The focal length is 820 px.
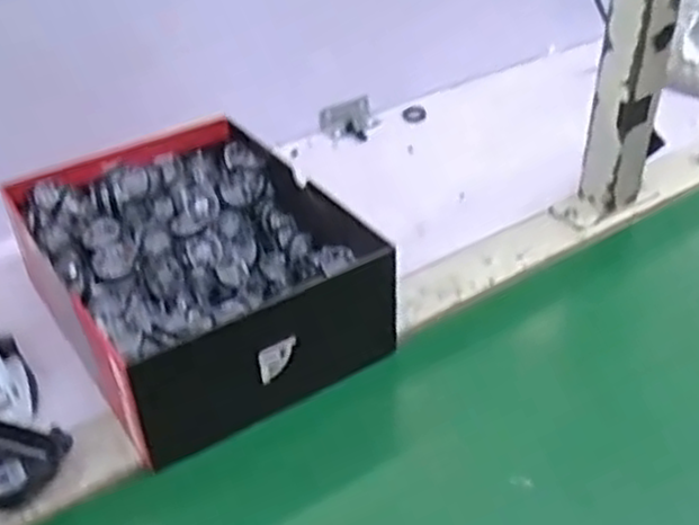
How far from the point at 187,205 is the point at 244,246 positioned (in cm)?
6.1

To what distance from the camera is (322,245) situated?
23.78 inches

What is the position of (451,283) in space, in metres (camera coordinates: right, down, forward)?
(0.080, 0.016, 0.638)

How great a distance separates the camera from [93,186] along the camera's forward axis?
24.12 inches

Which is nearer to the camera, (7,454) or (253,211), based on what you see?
(7,454)

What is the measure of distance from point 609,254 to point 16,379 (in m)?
0.552

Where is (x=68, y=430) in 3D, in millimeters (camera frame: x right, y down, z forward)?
(-176, 105, 522)

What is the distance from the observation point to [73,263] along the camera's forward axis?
563 mm

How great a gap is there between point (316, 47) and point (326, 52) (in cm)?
2.0

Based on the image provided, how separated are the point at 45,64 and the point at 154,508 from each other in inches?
36.99

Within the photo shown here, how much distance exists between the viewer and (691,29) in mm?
910

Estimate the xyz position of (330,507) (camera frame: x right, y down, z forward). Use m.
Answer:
(-0.014, 0.176, 0.594)

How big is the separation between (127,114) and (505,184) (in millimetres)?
769

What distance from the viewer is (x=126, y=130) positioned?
1326 millimetres

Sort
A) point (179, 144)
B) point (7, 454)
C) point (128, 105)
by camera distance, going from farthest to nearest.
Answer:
point (128, 105)
point (179, 144)
point (7, 454)

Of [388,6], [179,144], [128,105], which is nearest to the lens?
[179,144]

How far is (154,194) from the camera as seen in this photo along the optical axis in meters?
0.639

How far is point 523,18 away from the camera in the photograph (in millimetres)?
892

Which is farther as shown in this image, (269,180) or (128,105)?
(128,105)

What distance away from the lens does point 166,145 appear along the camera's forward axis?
0.662 metres

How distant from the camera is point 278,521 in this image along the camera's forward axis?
0.577m

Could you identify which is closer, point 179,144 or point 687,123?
point 179,144

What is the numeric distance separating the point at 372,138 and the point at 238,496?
39.7 centimetres
